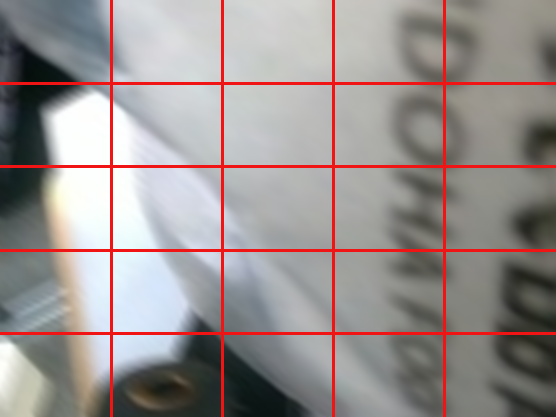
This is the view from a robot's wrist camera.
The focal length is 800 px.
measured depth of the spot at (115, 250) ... 308 mm.
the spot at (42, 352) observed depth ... 1223 mm.
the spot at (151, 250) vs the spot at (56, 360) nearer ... The spot at (151, 250).
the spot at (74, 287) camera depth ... 305 mm.
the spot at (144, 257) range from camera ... 299 mm.
